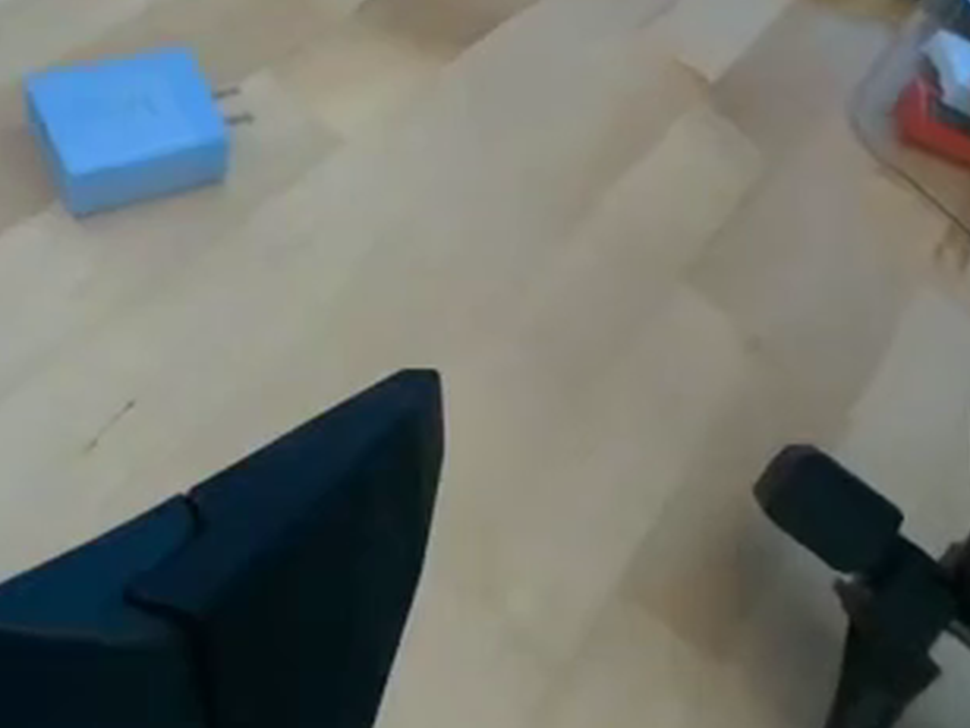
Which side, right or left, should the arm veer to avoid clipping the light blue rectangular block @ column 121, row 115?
right
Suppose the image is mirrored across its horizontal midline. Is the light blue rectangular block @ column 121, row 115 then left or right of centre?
left
